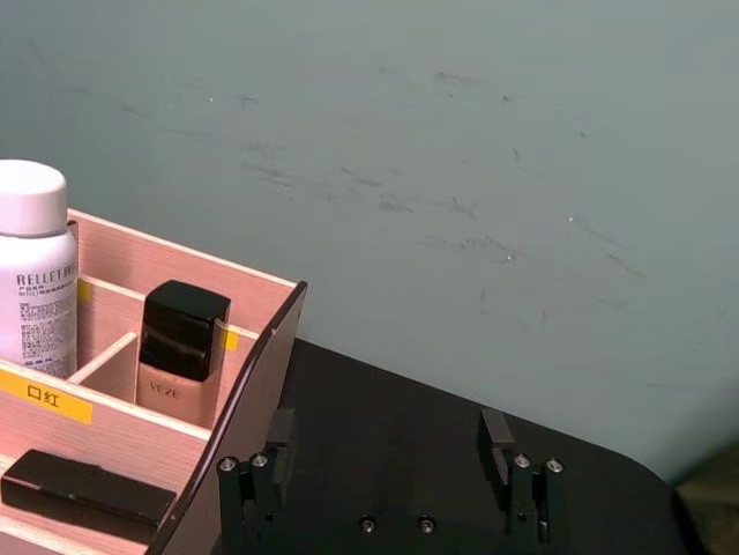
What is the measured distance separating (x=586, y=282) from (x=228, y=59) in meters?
0.39

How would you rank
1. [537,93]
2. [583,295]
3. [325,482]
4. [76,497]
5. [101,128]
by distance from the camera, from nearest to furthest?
[76,497]
[325,482]
[537,93]
[583,295]
[101,128]

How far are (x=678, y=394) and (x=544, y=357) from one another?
133mm

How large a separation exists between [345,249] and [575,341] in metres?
0.24

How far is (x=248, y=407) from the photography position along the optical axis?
0.24 m

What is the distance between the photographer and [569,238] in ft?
1.34

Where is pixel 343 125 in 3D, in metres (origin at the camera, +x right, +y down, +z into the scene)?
(-0.021, -0.138, 0.411)

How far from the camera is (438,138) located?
1.309ft

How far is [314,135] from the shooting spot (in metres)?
0.42

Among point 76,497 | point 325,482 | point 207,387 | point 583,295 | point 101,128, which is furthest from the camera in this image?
point 101,128

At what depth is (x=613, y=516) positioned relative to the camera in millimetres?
383

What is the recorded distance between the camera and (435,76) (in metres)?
0.38

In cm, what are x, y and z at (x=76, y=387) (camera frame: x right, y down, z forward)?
(-13.9, 5.3, 21.6)

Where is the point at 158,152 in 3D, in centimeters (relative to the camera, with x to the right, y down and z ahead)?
(-21.0, -12.7, 45.8)

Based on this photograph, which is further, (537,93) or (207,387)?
(537,93)

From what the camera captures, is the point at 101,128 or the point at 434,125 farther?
the point at 101,128

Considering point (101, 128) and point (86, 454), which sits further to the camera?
point (101, 128)

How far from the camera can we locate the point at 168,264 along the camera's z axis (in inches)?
12.16

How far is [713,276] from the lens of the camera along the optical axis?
39.5 centimetres

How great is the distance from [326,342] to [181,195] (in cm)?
21.7

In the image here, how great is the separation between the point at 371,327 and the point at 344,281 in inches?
2.29

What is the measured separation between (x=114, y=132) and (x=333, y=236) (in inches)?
9.73

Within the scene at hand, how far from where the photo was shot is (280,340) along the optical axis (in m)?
0.27
